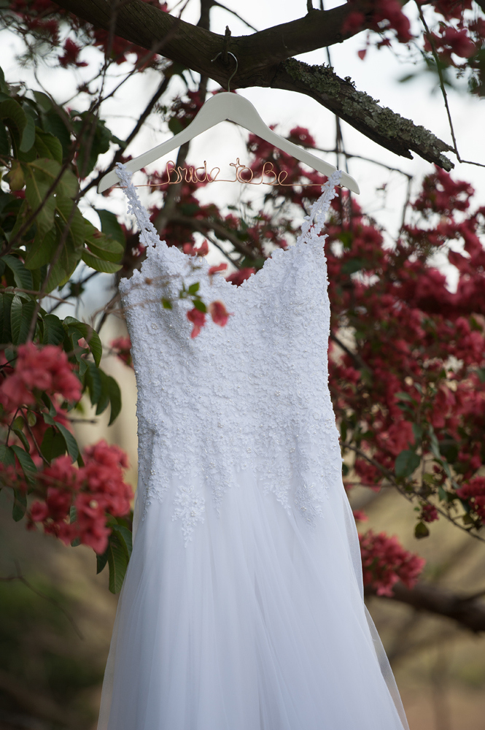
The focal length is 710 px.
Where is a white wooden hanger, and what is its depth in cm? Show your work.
Location: (238, 115)
Opposite edges: (109, 172), (358, 185)
Size in pixels = sqrt((358 - 109)**2 + (185 - 172)**2) = 249 px
Real size ~ 42.3 cm
Depth = focal length * real size / size in pixels = 710 * 42.3 / 249 = 120.6 cm
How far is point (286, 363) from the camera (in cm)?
118.9
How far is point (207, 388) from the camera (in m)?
1.173
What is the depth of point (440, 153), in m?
1.159
